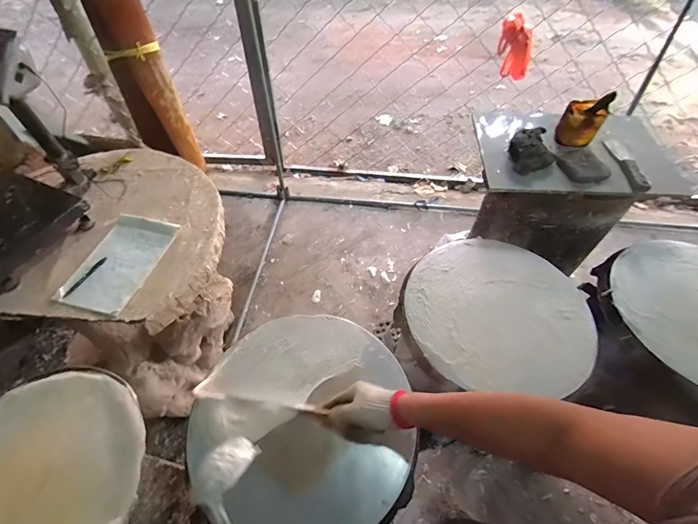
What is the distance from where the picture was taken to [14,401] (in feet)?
2.15

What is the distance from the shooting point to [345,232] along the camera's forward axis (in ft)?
6.64

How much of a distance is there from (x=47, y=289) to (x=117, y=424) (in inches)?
19.82

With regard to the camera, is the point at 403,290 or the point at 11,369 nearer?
the point at 403,290

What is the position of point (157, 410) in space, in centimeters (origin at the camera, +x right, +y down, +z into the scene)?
(-65.6, 50.9, 122.0)

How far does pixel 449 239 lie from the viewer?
181.7 cm

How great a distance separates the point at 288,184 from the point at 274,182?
116 millimetres

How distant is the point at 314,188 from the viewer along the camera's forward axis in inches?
88.53

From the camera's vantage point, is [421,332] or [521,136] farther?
[521,136]

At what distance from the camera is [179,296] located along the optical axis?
889mm

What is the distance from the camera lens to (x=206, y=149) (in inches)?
98.69

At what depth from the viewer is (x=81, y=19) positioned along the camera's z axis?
1944 millimetres

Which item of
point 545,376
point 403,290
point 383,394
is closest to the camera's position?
point 383,394

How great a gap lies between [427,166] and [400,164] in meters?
0.19

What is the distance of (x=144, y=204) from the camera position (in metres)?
1.09

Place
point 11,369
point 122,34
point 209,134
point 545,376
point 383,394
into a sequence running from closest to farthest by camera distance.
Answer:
1. point 383,394
2. point 545,376
3. point 11,369
4. point 122,34
5. point 209,134

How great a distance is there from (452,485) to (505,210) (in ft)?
3.33

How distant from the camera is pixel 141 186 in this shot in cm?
114.6

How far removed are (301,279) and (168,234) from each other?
0.88 metres

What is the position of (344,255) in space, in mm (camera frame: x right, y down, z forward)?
(-24, -38, 1930)

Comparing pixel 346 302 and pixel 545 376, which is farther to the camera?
pixel 346 302

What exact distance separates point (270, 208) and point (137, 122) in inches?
34.66

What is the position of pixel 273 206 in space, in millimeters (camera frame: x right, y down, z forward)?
(-448, -330, 2110)
